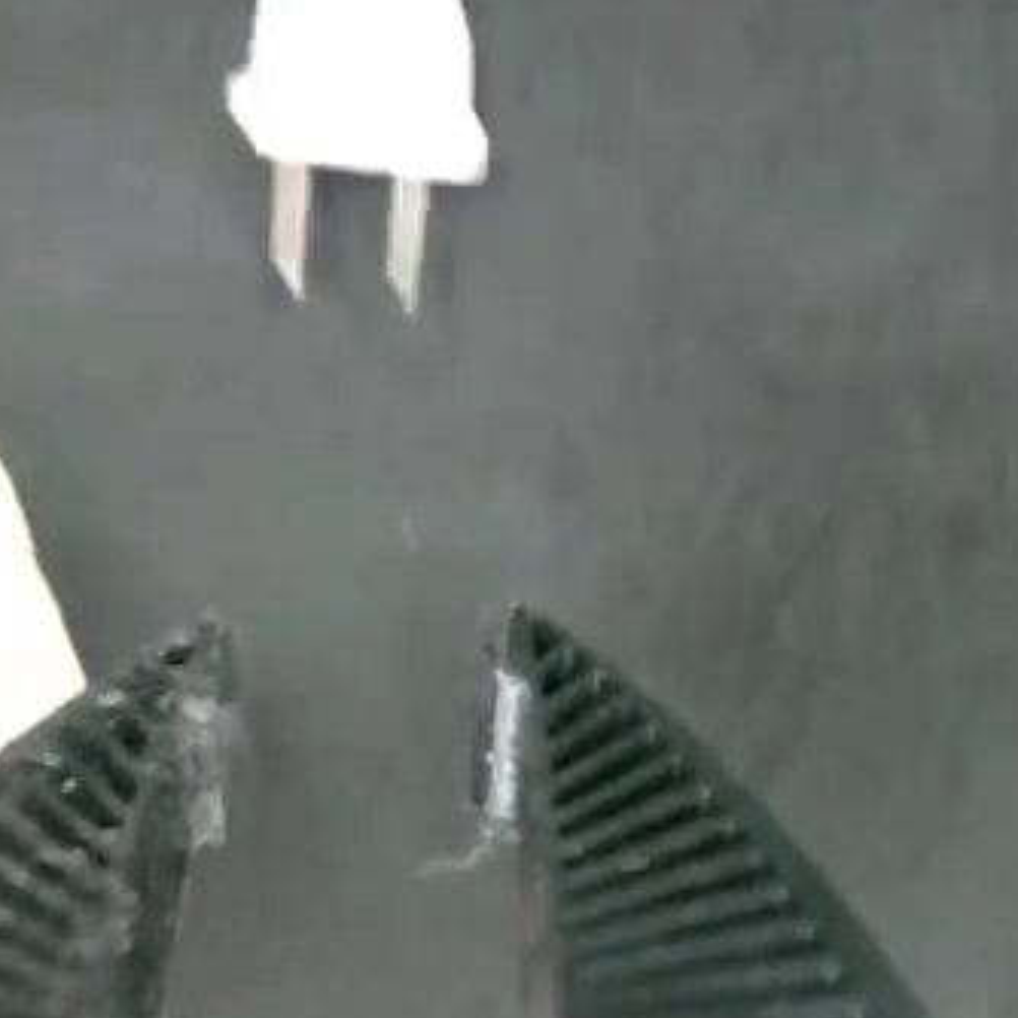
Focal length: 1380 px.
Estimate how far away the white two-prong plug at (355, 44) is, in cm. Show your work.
Actual size ≈ 2.3 cm
Edges: (248, 57), (469, 31)
Size in pixels = sqrt((469 - 248)^2 + (57 - 31)^2) = 223 px
Distance from the camera = focal length * actual size / size in pixels = 1380 * 2.3 / 223 = 14.2 cm
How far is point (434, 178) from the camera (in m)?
0.153
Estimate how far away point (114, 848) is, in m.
0.102
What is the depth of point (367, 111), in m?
0.149
